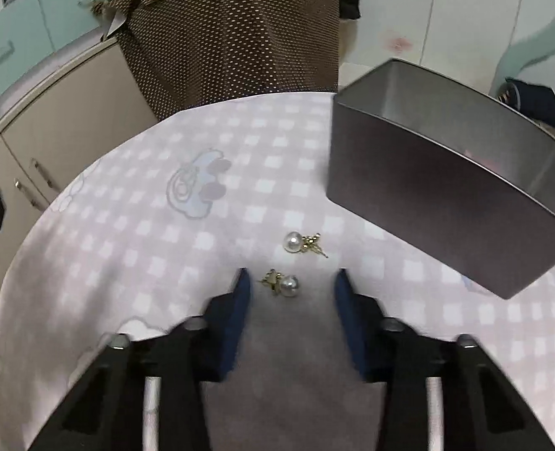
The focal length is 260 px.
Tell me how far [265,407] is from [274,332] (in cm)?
3.8

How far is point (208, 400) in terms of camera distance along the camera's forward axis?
0.099m

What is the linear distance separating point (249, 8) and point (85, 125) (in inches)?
20.80

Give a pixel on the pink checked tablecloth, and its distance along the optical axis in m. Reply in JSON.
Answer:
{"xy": [133, 232], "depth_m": 0.159}

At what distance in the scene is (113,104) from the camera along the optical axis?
1.962 ft

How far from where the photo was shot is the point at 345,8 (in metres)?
0.693

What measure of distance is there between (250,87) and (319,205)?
46.0 centimetres

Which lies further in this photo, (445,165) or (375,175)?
(375,175)

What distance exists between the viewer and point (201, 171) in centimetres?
18.6

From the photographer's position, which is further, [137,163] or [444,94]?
[137,163]

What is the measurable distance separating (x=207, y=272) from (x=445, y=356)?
0.120 metres

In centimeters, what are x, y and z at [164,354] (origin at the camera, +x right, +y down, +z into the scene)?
(-3.4, 3.9, 6.5)

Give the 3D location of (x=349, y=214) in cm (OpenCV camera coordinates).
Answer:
(4.4, -0.6, 15.2)

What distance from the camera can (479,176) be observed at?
3.11 inches

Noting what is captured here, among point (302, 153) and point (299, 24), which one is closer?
point (302, 153)

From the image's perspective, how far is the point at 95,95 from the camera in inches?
20.71

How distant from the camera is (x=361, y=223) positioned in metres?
0.148

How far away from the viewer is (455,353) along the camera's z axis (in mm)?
59

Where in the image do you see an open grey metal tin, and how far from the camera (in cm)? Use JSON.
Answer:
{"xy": [439, 190], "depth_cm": 9.8}
